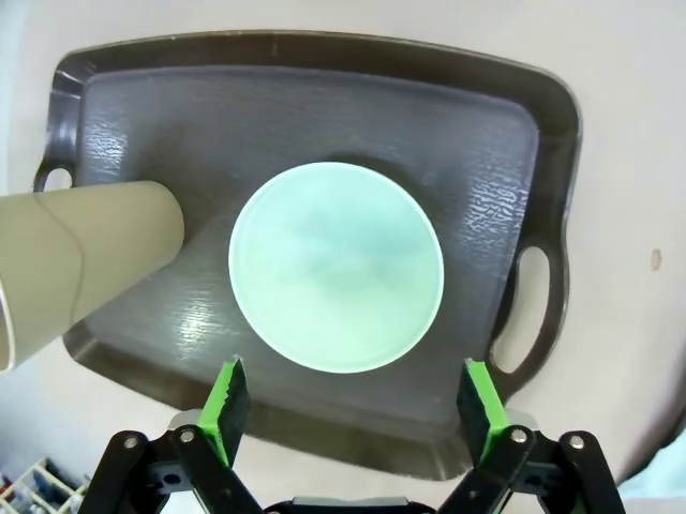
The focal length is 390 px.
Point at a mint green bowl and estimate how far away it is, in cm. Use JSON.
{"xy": [337, 259], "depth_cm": 23.5}
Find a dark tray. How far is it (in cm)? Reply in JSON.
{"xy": [204, 115], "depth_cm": 24.3}
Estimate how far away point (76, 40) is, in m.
0.245
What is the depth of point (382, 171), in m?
0.233
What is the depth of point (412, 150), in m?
0.225
